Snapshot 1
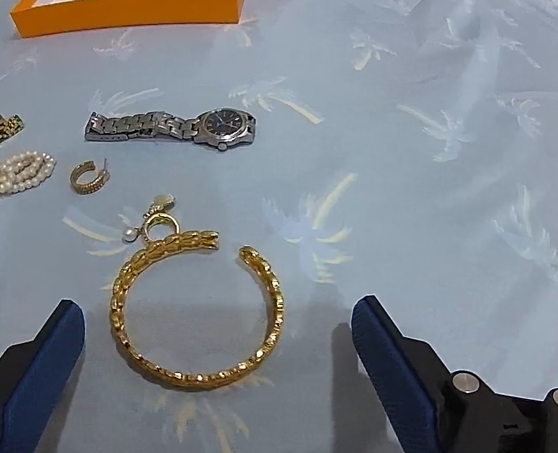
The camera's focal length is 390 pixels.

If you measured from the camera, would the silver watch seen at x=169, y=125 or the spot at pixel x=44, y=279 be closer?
spot at pixel x=44, y=279

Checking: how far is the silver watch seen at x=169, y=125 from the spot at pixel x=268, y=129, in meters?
0.049

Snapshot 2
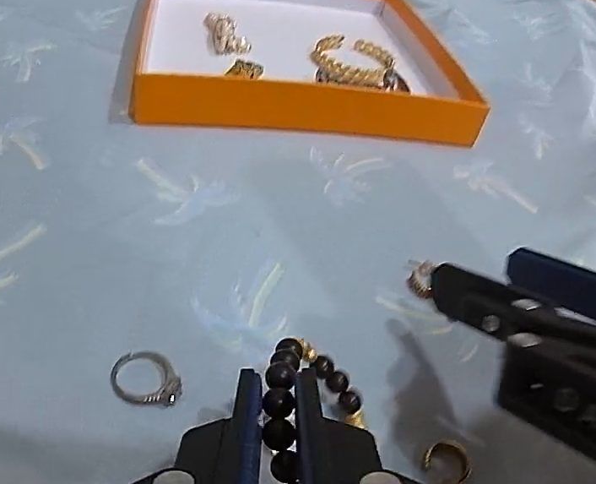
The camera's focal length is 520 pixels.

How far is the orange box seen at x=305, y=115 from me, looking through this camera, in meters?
0.276

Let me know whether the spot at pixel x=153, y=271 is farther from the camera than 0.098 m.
Yes.

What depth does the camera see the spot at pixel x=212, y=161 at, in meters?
0.250

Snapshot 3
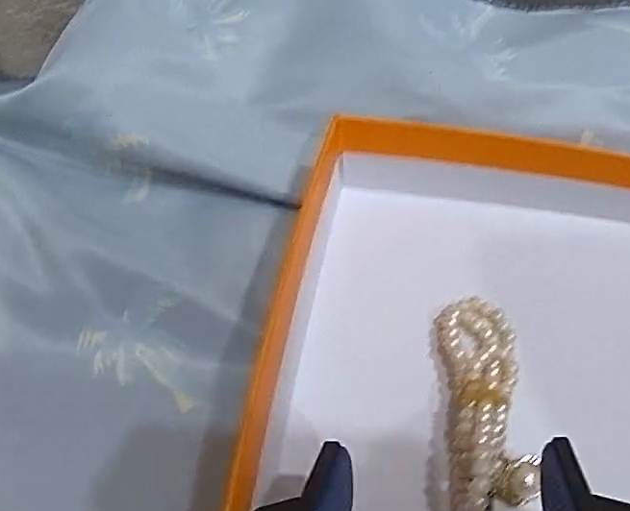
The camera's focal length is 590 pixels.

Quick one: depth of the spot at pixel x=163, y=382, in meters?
0.178

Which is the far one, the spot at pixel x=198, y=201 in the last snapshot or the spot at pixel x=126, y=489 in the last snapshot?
spot at pixel x=198, y=201 in the last snapshot

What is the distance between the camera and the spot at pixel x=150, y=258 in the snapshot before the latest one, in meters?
0.200

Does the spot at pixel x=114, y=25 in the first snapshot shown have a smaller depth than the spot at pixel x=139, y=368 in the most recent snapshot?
No.

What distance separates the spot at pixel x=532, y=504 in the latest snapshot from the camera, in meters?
0.135

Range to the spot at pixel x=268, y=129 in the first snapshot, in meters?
0.190

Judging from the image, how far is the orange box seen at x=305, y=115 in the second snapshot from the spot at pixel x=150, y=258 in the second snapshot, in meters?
0.124

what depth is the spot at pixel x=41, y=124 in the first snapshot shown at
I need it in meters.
0.187

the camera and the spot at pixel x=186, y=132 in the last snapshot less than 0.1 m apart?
No.

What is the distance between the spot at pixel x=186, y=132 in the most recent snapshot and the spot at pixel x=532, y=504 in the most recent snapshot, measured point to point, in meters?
0.167

